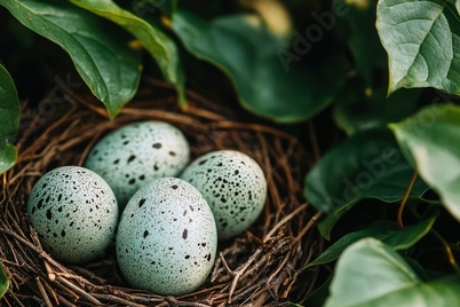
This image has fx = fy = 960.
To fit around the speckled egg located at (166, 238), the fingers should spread 1.0 in.
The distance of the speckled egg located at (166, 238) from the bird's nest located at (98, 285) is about 0.8 in.
